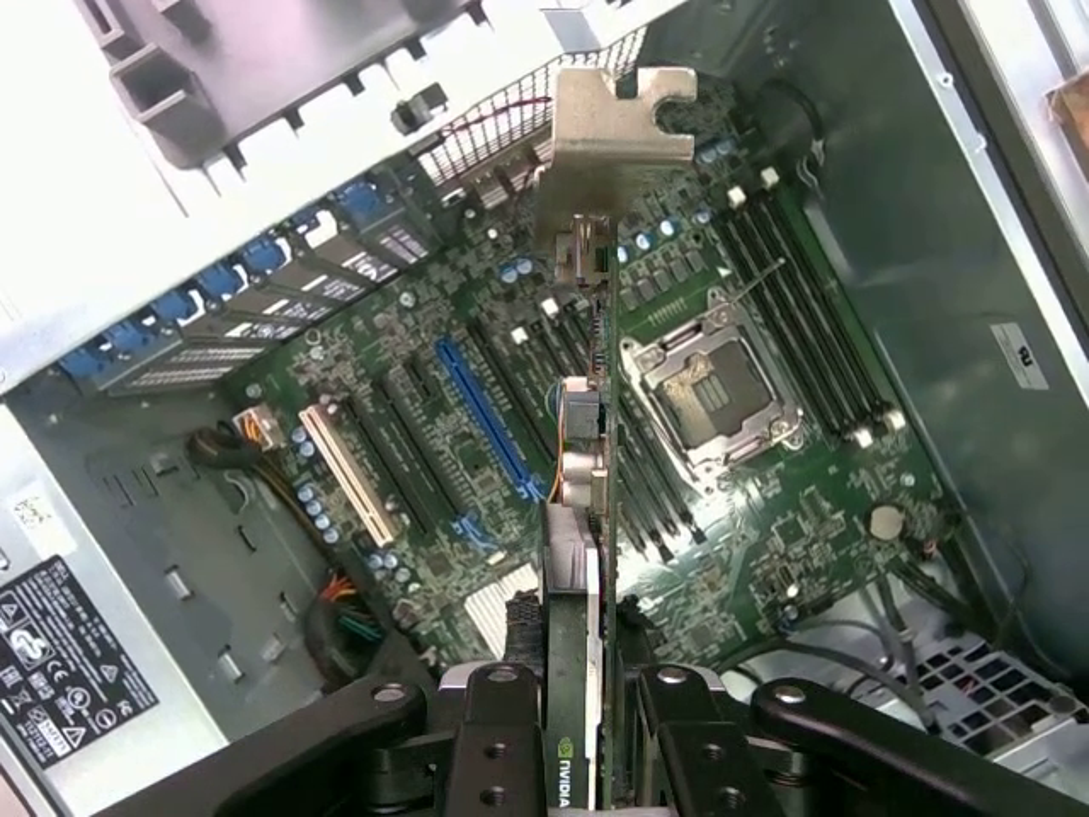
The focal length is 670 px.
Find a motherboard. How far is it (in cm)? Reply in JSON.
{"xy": [776, 475], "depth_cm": 37.8}
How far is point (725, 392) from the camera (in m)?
0.372
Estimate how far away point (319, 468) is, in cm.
37.4
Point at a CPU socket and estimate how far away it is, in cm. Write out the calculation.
Position in the image: (712, 390)
Endpoints: (679, 329), (750, 457)
Span in the image = √((750 − 679)² + (457 − 329)²) = 146 px
Physical span ≈ 8.2 cm
Depth = focal length × physical span / span in the image = 670 × 8.2 / 146 = 37.6 cm
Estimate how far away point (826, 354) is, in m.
0.370
